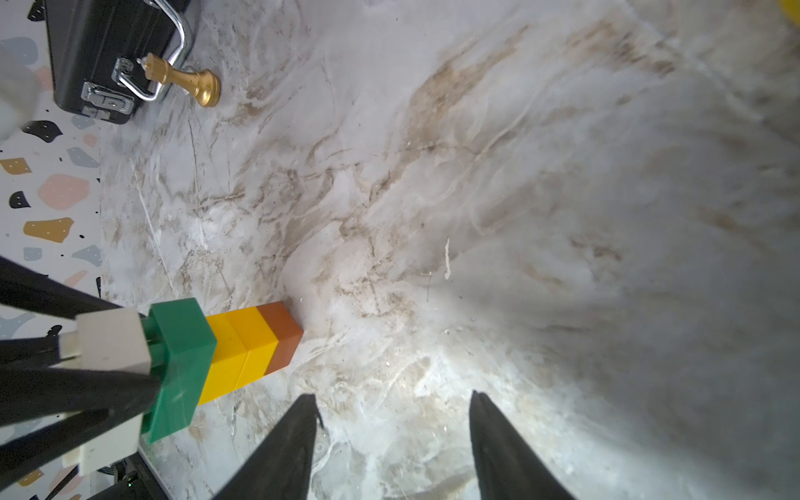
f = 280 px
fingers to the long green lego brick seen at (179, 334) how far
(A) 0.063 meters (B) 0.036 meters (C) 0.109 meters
C
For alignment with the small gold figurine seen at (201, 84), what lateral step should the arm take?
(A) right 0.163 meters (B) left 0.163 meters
B
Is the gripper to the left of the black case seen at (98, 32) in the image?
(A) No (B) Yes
A
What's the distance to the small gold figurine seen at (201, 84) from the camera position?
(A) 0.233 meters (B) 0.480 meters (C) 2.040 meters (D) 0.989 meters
A
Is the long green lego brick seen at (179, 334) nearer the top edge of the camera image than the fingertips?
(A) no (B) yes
B
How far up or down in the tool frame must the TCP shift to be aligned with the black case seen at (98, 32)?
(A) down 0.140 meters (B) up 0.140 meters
B
